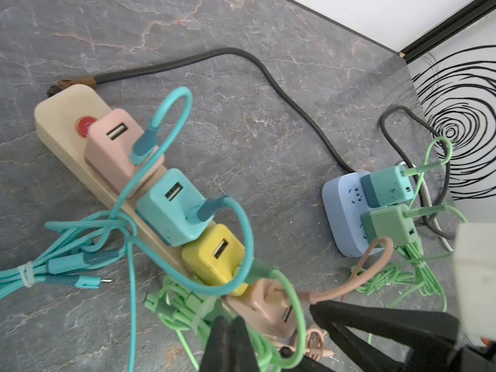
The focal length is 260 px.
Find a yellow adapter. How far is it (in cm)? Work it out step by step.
Pixel: (212, 255)
Endpoints: (196, 273), (235, 237)
Size in pixels = √((235 − 196)² + (273 − 237)²) = 53 px
Physical size ≈ 3.3 cm
Depth = focal length × physical size ÷ size in pixels = 260 × 3.3 ÷ 53 = 16.2 cm
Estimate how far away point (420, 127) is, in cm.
57.5
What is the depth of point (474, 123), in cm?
57.9
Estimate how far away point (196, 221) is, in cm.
15.6
